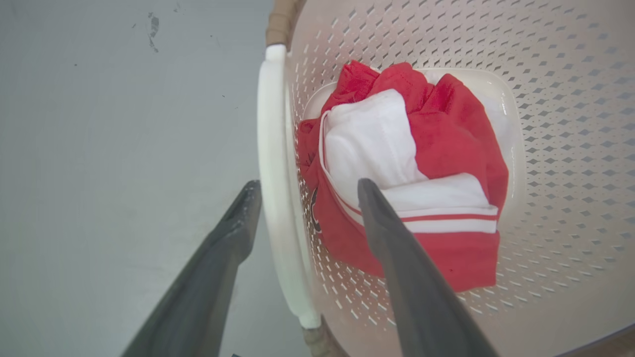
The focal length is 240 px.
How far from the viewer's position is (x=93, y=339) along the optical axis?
251 millimetres

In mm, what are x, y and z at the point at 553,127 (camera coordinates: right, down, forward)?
(250, -45, 246)

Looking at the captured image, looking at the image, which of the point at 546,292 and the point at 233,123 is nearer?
the point at 546,292

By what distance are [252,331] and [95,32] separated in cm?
37.0

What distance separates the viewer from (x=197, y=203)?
0.849 ft

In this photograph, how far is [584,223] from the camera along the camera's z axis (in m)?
0.21

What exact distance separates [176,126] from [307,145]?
15.9cm

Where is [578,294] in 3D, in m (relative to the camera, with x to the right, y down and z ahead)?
(0.193, 0.092, 0.166)

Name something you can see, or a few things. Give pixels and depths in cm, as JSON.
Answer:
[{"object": "white side handle", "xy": [272, 148], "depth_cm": 8.6}]

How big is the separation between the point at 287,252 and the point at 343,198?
3.49 inches

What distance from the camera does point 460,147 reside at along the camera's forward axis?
0.16m

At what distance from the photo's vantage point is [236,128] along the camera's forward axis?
26.4 centimetres

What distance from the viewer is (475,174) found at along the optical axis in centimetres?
15.9

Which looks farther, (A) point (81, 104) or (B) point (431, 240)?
(A) point (81, 104)

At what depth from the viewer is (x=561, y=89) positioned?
230 mm

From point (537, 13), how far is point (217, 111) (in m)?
0.30

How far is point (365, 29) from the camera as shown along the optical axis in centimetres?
18.5
